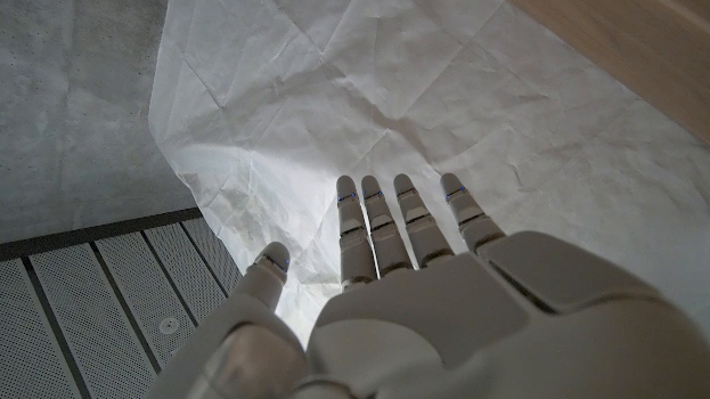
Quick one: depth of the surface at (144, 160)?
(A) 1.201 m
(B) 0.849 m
(A) 1.201 m
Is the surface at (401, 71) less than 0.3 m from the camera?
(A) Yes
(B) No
(B) No
